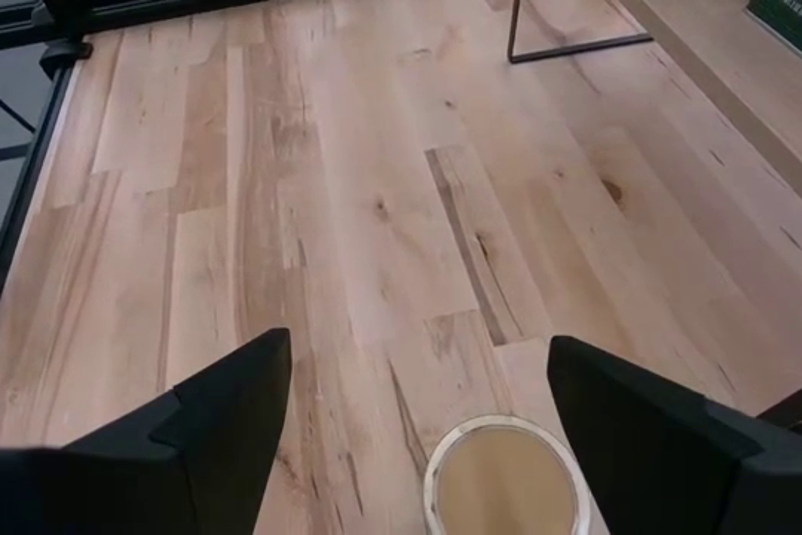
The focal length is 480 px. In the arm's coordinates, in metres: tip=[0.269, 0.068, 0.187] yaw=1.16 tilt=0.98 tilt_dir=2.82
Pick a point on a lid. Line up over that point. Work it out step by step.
Lid: at (504, 479)
Where the gripper would land: (434, 453)
Gap right in the image ≈ 0.025 m
Gap up in the image ≈ -0.009 m
Image right, in the arm's axes = (cos(yaw), sin(yaw)) = (cos(1.16), sin(1.16)) = (0.399, 0.917)
Image up, in the arm's axes = (-sin(yaw), cos(yaw)) = (-0.917, 0.399)
Move = gap right * image right + gap up * image up = 0.025 * (0.399, 0.917) + (-0.009) * (-0.917, 0.399) = (0.018, 0.019) m
Goal = tip + move = (0.269, 0.068) + (0.018, 0.019) = (0.287, 0.087) m
Distance to move = sqrt(0.018^2 + 0.019^2) = 0.026 m
Lined up to begin with (within 0.02 m)? 0.026 >= 0.02, so no
